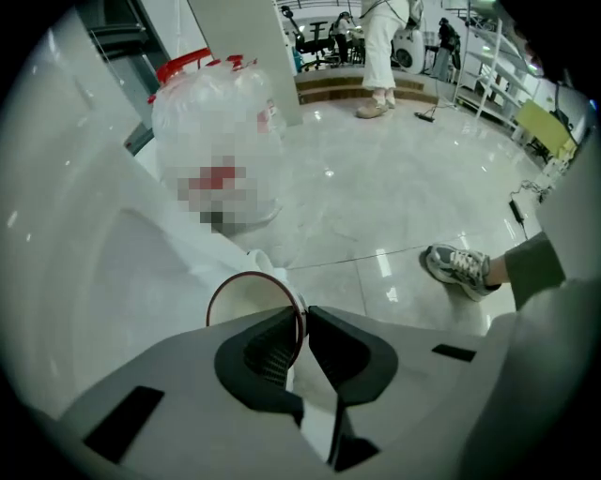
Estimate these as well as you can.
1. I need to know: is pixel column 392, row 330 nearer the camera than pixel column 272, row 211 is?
Yes.
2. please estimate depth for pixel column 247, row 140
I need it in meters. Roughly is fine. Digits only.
0.31
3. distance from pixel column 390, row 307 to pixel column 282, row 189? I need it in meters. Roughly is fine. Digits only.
0.56
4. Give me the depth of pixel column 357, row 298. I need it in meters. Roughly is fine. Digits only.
0.33
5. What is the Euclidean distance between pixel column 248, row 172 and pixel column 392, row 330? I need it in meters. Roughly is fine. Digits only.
0.44
